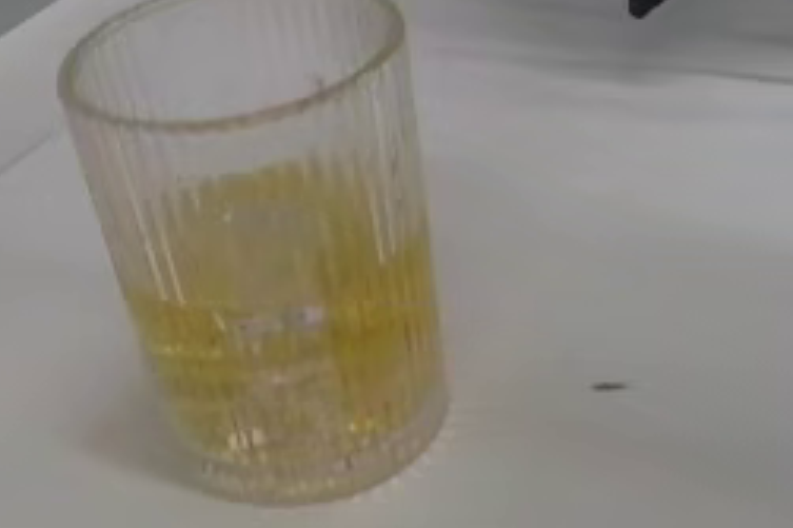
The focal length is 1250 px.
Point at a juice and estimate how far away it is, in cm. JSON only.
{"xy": [282, 292], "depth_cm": 24.1}
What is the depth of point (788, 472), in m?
0.270
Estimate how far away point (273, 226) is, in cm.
23.2
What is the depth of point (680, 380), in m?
0.297
